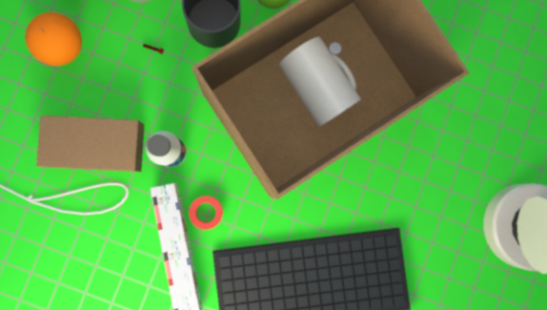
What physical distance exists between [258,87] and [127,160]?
0.784ft

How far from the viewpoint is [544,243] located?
0.634 meters

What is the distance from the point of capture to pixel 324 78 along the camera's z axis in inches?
26.88

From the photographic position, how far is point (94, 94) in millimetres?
740

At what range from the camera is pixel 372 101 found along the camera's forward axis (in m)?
0.769

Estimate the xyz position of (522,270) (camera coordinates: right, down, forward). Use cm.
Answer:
(40.8, 18.9, 77.0)

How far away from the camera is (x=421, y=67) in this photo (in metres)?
0.701

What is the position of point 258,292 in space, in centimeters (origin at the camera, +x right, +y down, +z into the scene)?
(-2.3, 21.5, 72.4)

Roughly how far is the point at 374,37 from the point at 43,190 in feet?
1.940

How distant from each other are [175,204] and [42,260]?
0.234m

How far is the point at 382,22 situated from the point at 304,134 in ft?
0.701

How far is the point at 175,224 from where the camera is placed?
0.696 m

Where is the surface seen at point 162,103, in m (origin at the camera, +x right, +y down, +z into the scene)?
(-0.180, -0.084, 0.747)

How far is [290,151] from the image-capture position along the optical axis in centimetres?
75.3

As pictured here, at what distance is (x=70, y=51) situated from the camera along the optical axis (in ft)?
2.267

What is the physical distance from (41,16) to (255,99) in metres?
0.344

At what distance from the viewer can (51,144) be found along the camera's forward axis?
0.683m
